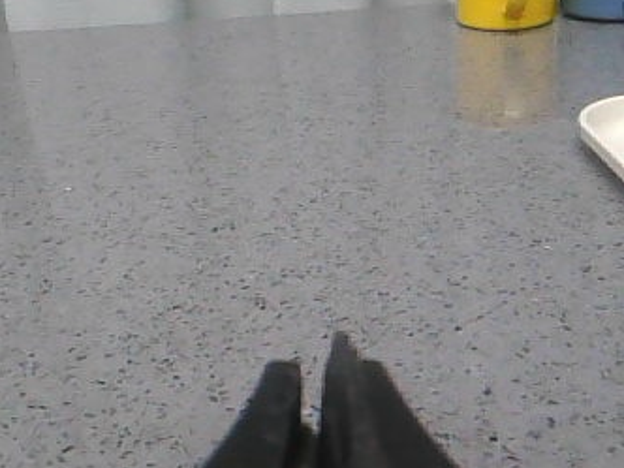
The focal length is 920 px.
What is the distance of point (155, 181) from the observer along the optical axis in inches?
16.09

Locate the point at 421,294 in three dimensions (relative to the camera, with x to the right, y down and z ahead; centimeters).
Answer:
(3.6, 2.0, 30.4)

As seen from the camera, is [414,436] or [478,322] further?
[478,322]

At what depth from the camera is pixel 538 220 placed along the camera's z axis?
1.142 feet

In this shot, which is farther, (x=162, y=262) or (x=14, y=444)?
(x=162, y=262)

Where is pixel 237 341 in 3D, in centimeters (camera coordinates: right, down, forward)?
(-2.3, 3.3, 28.6)

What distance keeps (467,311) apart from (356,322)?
0.036 metres

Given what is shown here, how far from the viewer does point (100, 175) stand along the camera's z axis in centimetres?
41.7

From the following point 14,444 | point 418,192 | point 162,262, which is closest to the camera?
point 14,444

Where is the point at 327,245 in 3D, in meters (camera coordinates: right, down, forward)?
(0.006, 0.004, 0.342)

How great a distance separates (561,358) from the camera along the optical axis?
10.47 inches

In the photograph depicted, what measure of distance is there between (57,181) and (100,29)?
30.9cm

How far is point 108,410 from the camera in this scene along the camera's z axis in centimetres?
25.8

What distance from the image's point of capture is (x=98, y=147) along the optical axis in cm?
45.1

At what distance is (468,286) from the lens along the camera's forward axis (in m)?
0.306

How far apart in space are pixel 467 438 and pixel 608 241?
0.408ft

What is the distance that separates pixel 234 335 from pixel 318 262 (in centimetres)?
5.4

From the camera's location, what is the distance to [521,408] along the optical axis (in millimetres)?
246

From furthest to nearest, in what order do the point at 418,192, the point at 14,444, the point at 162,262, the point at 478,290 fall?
the point at 418,192 > the point at 162,262 > the point at 478,290 > the point at 14,444

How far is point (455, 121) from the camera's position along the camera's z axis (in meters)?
0.456

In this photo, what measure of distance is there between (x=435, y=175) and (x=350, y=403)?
29.6 cm

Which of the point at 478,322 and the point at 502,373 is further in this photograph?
the point at 478,322
